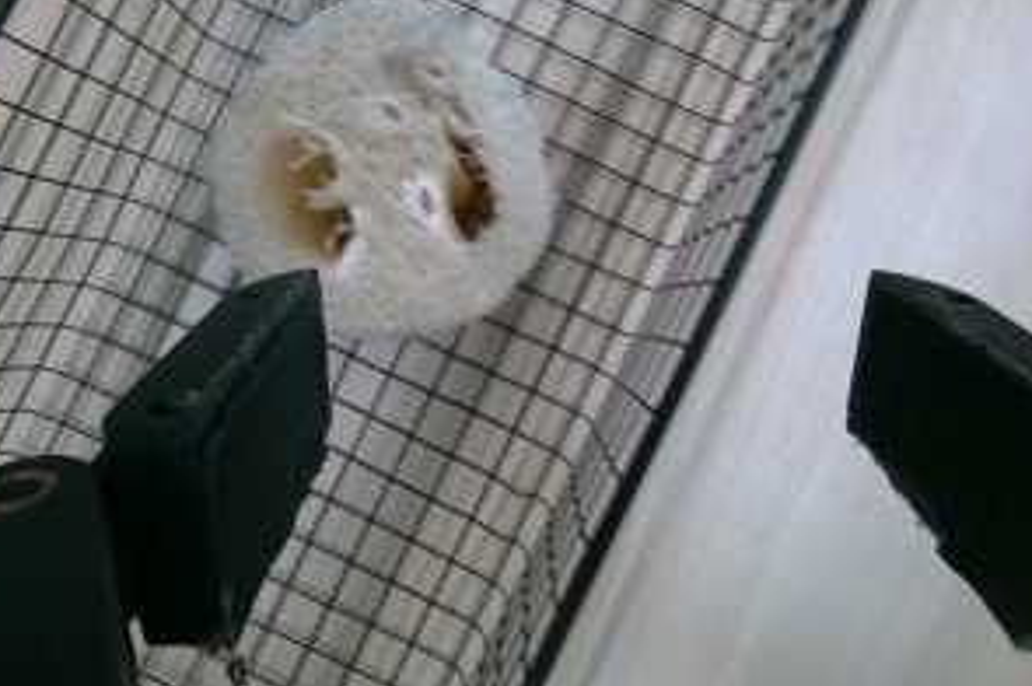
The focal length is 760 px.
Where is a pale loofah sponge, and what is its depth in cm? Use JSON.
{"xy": [383, 176], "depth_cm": 13.6}
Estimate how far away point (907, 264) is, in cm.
21.3
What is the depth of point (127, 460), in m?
0.06
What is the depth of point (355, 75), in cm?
13.1
